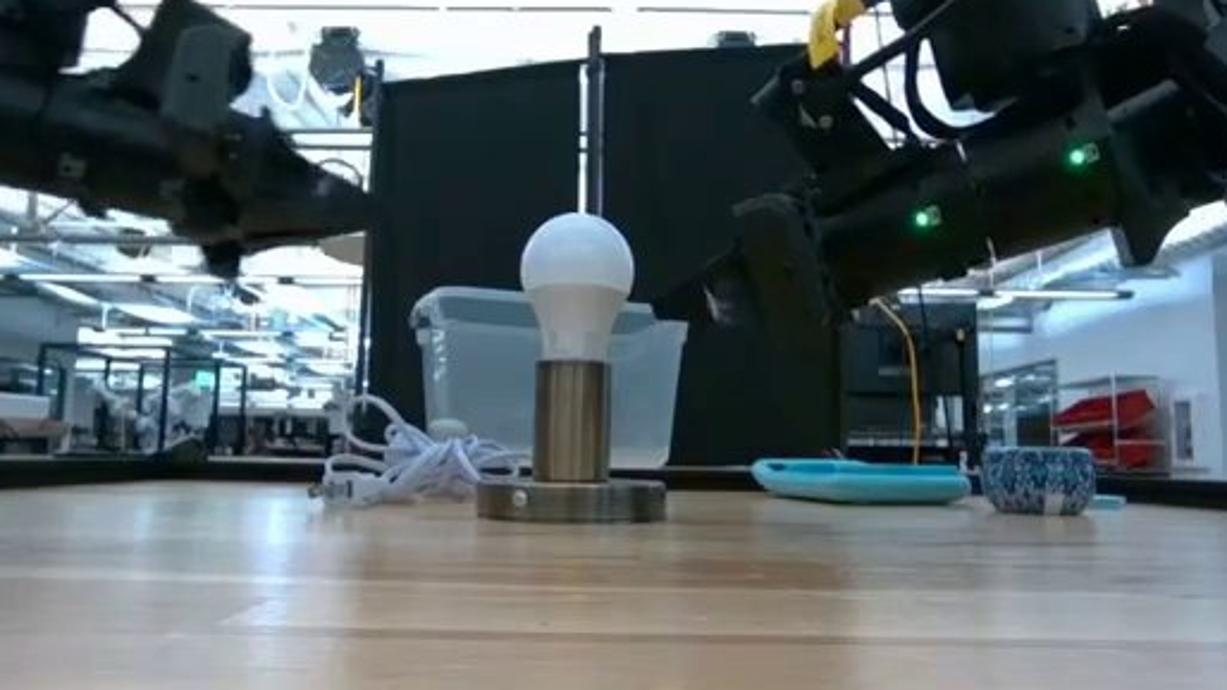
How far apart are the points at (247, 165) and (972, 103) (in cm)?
33.3
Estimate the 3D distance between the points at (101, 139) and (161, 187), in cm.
3.1
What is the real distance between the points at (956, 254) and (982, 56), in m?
0.077
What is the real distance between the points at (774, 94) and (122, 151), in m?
0.298
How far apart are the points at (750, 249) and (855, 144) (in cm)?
8.4
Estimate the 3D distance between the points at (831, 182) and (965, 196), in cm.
5.2
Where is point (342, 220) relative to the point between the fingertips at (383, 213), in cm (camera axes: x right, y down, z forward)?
-1.7, 0.7, -1.6
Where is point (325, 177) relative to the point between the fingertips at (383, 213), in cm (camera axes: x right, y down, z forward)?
-2.4, -1.4, -2.1
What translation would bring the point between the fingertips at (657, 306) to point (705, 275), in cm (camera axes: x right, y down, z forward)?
2.1, -1.2, -2.9
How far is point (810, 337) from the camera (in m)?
0.289
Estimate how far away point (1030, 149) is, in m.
0.301
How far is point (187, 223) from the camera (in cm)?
39.8
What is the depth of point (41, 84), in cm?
35.5
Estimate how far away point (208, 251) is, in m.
0.443
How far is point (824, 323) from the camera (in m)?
0.287
